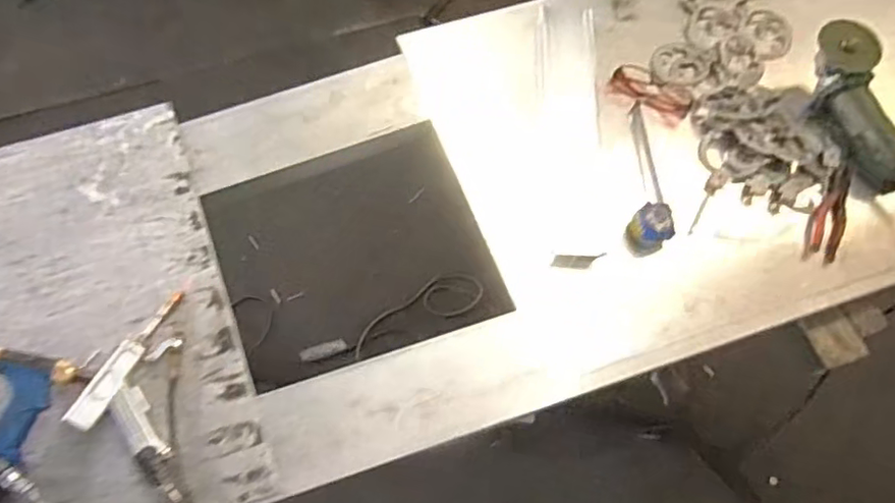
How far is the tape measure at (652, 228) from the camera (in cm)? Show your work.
Edges: (649, 202), (649, 254)
Real span ≈ 8.3 cm
Span in the image = 254 - 202 = 52 px
Focal length ≈ 590 px
Distance = focal length * real span / span in the image = 590 * 8.3 / 52 = 94.2 cm
